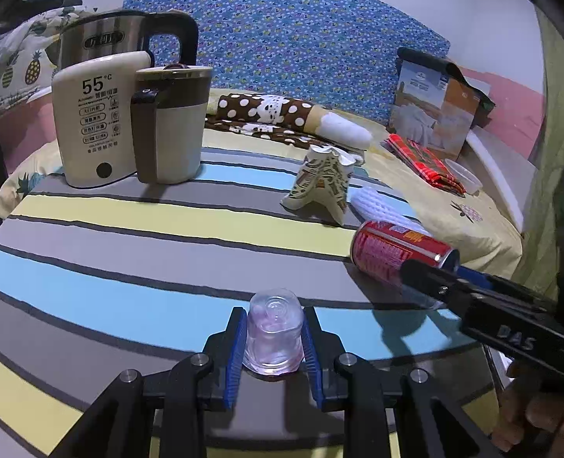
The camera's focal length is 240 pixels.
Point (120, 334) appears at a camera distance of 12 centimetres.
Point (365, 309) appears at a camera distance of 18 centimetres.
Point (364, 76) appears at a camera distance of 112 centimetres.
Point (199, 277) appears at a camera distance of 17 centimetres.
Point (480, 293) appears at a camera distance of 10 centimetres.
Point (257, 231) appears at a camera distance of 22 centimetres.
